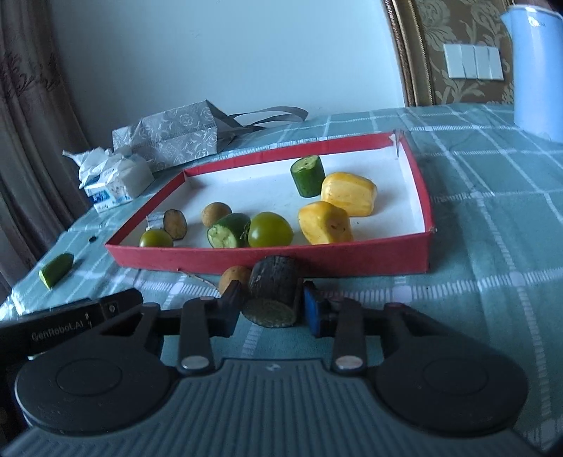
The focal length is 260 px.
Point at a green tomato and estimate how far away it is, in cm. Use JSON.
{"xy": [269, 229], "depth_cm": 19.8}
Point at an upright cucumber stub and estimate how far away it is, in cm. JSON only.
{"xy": [307, 175], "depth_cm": 25.2}
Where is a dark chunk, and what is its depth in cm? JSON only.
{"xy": [274, 285], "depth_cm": 12.8}
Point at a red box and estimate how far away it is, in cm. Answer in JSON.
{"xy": [352, 258], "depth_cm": 15.3}
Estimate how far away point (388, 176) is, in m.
0.25
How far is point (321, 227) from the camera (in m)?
0.17
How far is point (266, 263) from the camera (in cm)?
14.3
